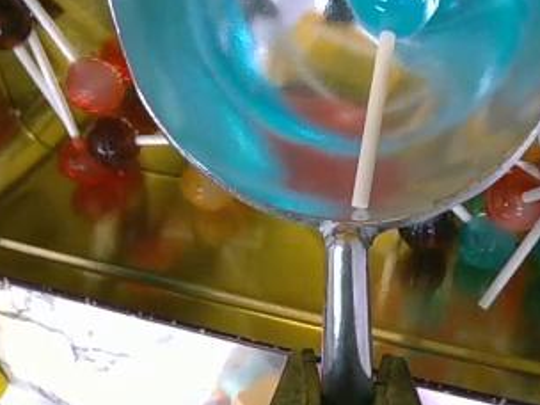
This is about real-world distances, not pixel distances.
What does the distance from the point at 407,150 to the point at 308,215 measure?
18 mm

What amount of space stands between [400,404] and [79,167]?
121 mm

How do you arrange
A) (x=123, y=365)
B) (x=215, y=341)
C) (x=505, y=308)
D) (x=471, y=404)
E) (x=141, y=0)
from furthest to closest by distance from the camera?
(x=123, y=365)
(x=215, y=341)
(x=471, y=404)
(x=505, y=308)
(x=141, y=0)

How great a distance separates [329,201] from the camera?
0.104 meters

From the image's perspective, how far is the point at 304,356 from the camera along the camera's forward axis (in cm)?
12.9

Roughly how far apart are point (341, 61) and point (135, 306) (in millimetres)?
91

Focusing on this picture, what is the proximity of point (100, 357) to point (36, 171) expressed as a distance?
0.368 feet

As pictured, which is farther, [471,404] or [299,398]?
[471,404]

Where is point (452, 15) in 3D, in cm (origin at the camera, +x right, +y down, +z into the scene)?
(2.8, -2.8, 10.6)

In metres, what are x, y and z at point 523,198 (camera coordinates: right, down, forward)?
(0.054, -0.001, 0.144)

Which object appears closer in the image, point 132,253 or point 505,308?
point 505,308

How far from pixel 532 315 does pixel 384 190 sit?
6.6cm

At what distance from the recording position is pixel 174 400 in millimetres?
289

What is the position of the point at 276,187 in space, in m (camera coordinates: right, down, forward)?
(0.001, -0.002, 0.104)

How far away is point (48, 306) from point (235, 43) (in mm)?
203

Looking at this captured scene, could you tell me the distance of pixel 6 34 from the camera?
0.600 ft

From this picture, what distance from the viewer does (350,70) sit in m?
0.107

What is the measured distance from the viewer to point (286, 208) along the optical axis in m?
0.104

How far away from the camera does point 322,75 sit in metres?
0.107

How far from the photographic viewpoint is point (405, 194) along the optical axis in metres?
0.104

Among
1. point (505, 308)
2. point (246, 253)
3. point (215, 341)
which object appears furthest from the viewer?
point (215, 341)

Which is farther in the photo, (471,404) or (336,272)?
(471,404)

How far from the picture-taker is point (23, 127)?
208 mm
